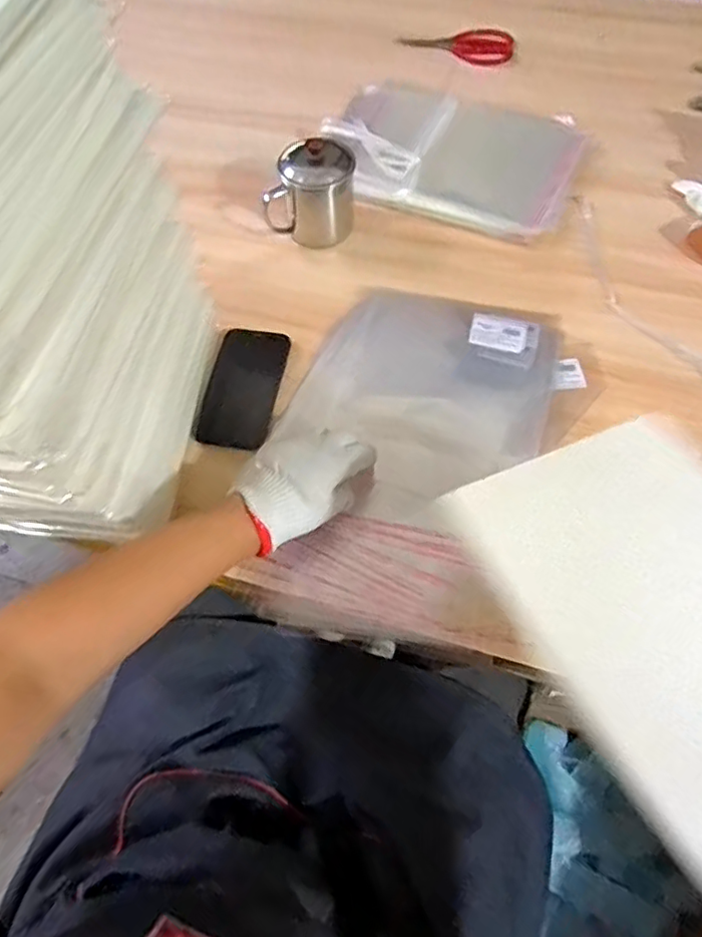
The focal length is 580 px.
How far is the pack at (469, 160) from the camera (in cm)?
80.2
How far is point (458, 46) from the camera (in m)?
0.915
